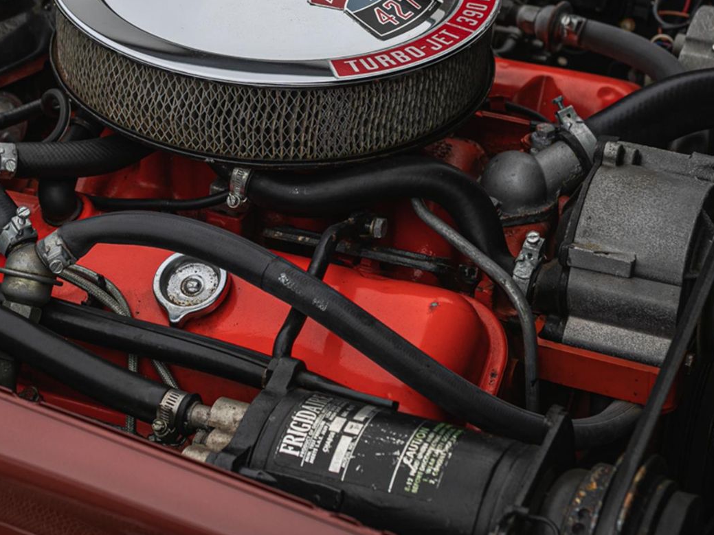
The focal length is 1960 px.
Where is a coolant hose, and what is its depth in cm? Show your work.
Position in the image: (310, 303)
Opposite edges: (69, 224), (591, 446)
Apparent span = sqrt((591 - 69)^2 + (446 - 224)^2) = 567 px
Physical span ≈ 41.2 cm
Distance from the camera = focal length * physical span / apparent span = 1960 * 41.2 / 567 = 142.4 cm
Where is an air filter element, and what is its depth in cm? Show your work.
Position in the image: (271, 27)
Opposite edges: (58, 14), (485, 34)
Apparent span = sqrt((485 - 58)^2 + (34 - 14)^2) = 427 px
Physical span ≈ 34.1 cm
Distance from the camera = focal length * physical span / apparent span = 1960 * 34.1 / 427 = 156.5 cm
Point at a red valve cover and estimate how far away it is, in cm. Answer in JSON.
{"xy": [228, 320], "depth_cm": 153.1}
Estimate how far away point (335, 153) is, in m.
1.520
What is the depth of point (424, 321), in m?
1.493
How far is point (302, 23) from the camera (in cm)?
154.0
